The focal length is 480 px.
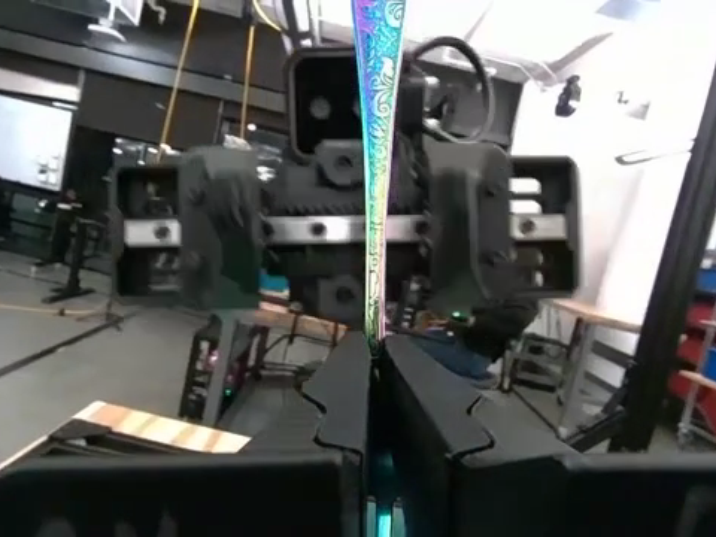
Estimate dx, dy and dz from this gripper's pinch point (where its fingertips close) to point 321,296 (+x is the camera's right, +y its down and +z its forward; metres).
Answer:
(-0.019, -0.009, 0.092)

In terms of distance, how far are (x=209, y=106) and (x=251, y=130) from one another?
45.2 cm

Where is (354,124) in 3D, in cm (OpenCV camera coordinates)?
(-0.2, -6.4, 21.7)

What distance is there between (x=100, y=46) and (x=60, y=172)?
4.111 feet

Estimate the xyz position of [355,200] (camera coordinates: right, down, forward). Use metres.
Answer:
(-0.001, -0.028, 0.202)

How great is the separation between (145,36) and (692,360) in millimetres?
5489

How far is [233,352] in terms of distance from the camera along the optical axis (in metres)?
2.136

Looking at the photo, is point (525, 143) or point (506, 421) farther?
point (525, 143)

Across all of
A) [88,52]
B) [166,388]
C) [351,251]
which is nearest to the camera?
[351,251]

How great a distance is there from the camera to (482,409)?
0.071 meters

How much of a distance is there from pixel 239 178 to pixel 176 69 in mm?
5037

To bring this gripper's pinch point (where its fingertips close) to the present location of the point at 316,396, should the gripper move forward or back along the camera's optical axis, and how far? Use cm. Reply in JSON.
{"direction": "back", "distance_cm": 3.5}

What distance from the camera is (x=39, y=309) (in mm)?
3544

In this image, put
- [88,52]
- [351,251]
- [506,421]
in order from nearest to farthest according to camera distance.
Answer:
[506,421] → [351,251] → [88,52]

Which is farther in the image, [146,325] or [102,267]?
[102,267]

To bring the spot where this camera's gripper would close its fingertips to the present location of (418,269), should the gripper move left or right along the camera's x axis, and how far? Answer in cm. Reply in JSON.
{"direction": "right", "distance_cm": 2.0}

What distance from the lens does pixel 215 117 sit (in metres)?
4.580

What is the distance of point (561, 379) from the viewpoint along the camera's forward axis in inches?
162.63

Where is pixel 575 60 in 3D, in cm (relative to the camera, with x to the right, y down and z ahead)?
(199.3, -191.6, 454.8)

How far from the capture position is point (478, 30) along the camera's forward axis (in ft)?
14.172

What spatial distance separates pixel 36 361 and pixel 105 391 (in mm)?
526

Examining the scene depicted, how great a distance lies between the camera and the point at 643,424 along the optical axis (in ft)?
2.010

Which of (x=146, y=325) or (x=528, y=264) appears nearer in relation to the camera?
(x=528, y=264)

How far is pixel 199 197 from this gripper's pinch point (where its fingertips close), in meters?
0.101

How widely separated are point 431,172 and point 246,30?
5040mm

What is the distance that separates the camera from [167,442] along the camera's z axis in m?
0.695

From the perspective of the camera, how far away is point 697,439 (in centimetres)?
368.5
